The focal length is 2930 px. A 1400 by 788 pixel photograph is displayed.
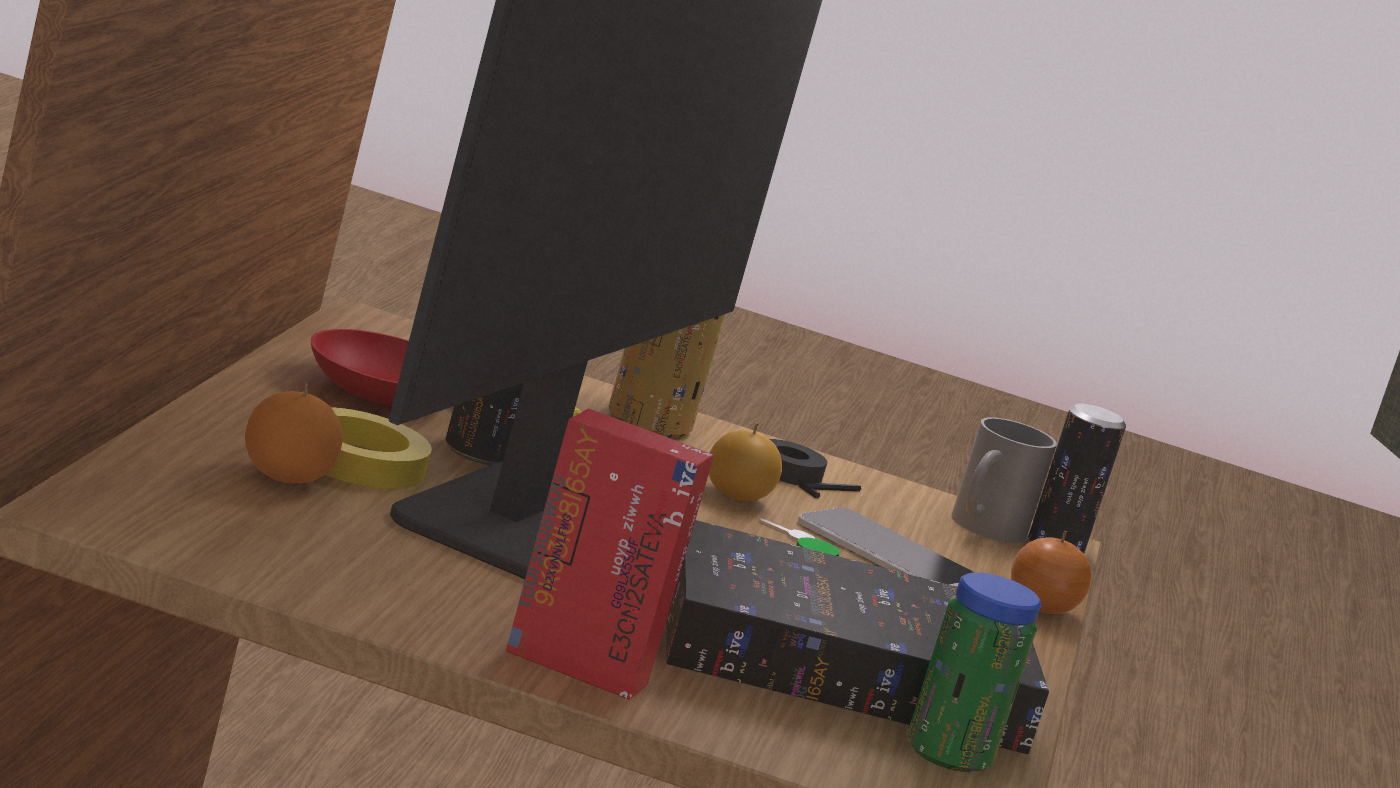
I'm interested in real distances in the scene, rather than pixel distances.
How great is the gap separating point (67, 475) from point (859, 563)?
614mm

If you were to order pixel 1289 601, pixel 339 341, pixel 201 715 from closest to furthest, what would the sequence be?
pixel 339 341, pixel 201 715, pixel 1289 601

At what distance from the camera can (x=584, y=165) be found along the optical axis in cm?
215.0

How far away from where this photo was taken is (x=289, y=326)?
274.5cm

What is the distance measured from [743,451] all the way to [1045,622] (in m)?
0.296

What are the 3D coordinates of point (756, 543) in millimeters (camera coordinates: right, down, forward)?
(44, 117, 2281)

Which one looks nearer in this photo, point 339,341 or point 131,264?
point 131,264

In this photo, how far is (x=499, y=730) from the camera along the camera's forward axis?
14.068 feet

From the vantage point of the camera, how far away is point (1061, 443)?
2.628 m

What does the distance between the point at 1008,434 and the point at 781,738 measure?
0.696 metres

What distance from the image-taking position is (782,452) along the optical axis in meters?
2.675

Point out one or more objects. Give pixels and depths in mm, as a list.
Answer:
- jar [974,672]: 2062 mm
- box [818,628]: 2136 mm

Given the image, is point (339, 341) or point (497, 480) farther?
point (339, 341)

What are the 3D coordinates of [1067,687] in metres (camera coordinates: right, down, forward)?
(0.291, 0.233, 2.320)

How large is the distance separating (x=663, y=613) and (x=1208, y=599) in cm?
394.3

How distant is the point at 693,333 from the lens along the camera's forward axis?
262.9 cm

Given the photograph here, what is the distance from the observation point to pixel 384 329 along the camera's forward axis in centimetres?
274.9

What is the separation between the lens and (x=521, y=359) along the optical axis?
2.172 meters
